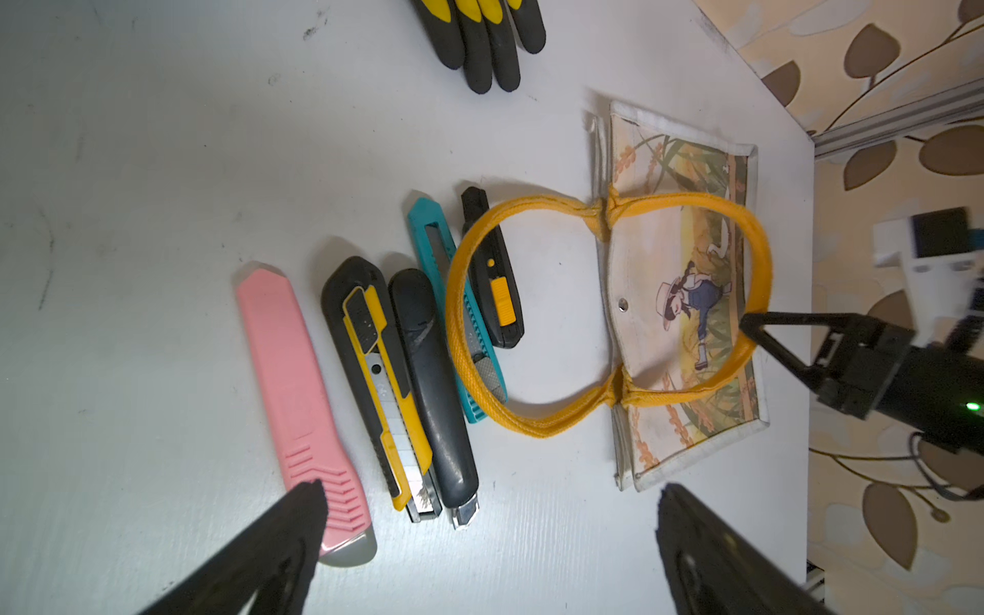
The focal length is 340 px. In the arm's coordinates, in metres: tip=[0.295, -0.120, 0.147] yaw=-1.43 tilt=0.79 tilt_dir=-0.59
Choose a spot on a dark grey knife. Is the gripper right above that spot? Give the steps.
Dark grey knife: pixel (431, 383)
Where the gripper would land: (375, 420)
Gap right in the picture ≈ 0.034 m
Gap up in the picture ≈ 0.017 m
Picture right, in the arm's axes = (cos(yaw), sin(yaw)) = (cos(-1.43), sin(-1.43)) = (0.140, -0.990)
Picture up, in the arm's axes = (-sin(yaw), cos(yaw)) = (0.990, 0.140)
Move = gap right × picture right + gap up × picture up = 0.034 × (0.140, -0.990) + 0.017 × (0.990, 0.140) = (0.022, -0.031) m
Goal = tip + move = (0.295, -0.120) + (0.022, -0.031) = (0.317, -0.151) m
Distance to move = √(0.022² + (-0.031)²) = 0.038 m
Lined up (within 0.02 m)? 0.038 ≥ 0.02, so no
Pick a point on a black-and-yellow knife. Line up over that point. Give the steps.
Black-and-yellow knife: pixel (372, 372)
Where the gripper would land: (375, 420)
Gap right in the picture ≈ -0.002 m
Gap up in the picture ≈ 0.024 m
Picture right, in the arm's axes = (cos(yaw), sin(yaw)) = (cos(-1.43), sin(-1.43)) = (0.140, -0.990)
Picture up, in the arm's axes = (-sin(yaw), cos(yaw)) = (0.990, 0.140)
Move = gap right × picture right + gap up × picture up = -0.002 × (0.140, -0.990) + 0.024 × (0.990, 0.140) = (0.023, 0.005) m
Goal = tip + move = (0.295, -0.120) + (0.023, 0.005) = (0.318, -0.115) m
Distance to move = √(0.023² + 0.005²) = 0.024 m
Lined up to begin with (within 0.02 m)? 0.024 ≥ 0.02, so no
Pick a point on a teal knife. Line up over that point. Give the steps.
Teal knife: pixel (434, 249)
Where the gripper would land: (375, 420)
Gap right in the picture ≈ 0.038 m
Gap up in the picture ≈ 0.096 m
Picture right, in the arm's axes = (cos(yaw), sin(yaw)) = (cos(-1.43), sin(-1.43)) = (0.140, -0.990)
Picture up, in the arm's axes = (-sin(yaw), cos(yaw)) = (0.990, 0.140)
Move = gap right × picture right + gap up × picture up = 0.038 × (0.140, -0.990) + 0.096 × (0.990, 0.140) = (0.100, -0.024) m
Goal = tip + move = (0.295, -0.120) + (0.100, -0.024) = (0.395, -0.144) m
Distance to move = √(0.100² + (-0.024)²) = 0.103 m
Lined up to begin with (within 0.02 m)? 0.103 ≥ 0.02, so no
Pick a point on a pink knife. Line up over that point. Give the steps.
Pink knife: pixel (298, 393)
Where the gripper would land: (375, 420)
Gap right in the picture ≈ -0.037 m
Gap up in the picture ≈ 0.016 m
Picture right, in the arm's axes = (cos(yaw), sin(yaw)) = (cos(-1.43), sin(-1.43)) = (0.140, -0.990)
Picture up, in the arm's axes = (-sin(yaw), cos(yaw)) = (0.990, 0.140)
Move = gap right × picture right + gap up × picture up = -0.037 × (0.140, -0.990) + 0.016 × (0.990, 0.140) = (0.011, 0.039) m
Goal = tip + move = (0.295, -0.120) + (0.011, 0.039) = (0.306, -0.081) m
Distance to move = √(0.011² + 0.039²) = 0.041 m
Lined up to begin with (within 0.02 m)? 0.041 ≥ 0.02, so no
